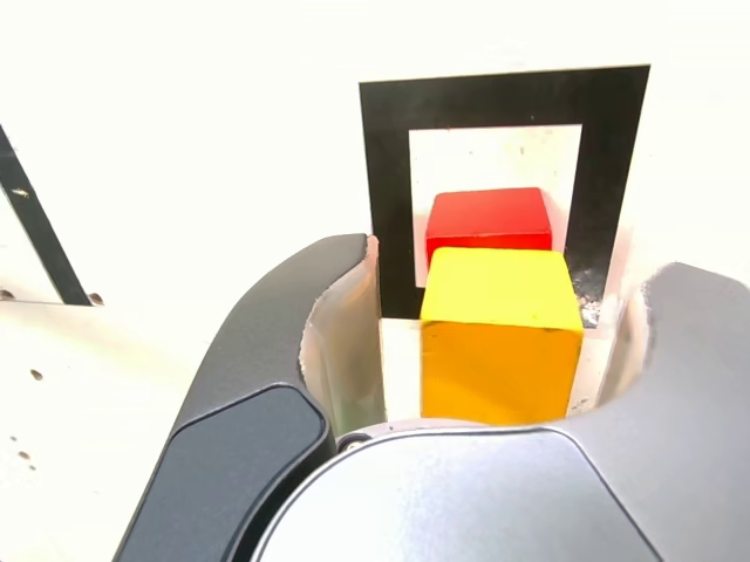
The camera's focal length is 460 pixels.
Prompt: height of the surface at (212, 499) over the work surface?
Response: 14.6 cm.

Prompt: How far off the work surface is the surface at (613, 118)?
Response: 0.0 cm.

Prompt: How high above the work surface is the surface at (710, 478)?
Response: 13.6 cm.

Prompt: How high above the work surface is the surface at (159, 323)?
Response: 0.0 cm.

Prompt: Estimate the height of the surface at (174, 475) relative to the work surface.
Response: 14.4 cm.

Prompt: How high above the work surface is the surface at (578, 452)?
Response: 13.5 cm.

